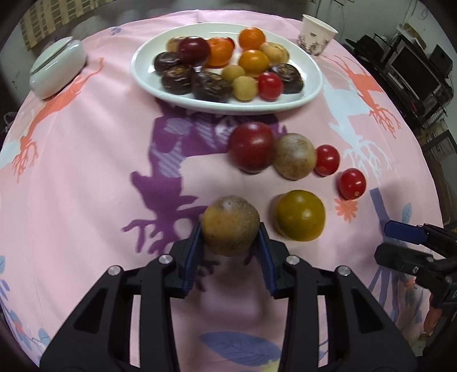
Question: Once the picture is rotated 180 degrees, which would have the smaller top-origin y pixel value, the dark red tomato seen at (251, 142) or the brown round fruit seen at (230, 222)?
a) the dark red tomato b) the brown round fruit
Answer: b)

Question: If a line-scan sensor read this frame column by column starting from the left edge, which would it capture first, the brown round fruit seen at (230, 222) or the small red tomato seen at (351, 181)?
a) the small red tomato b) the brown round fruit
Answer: b)

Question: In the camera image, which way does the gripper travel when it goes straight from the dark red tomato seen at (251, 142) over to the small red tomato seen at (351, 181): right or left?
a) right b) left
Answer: a)

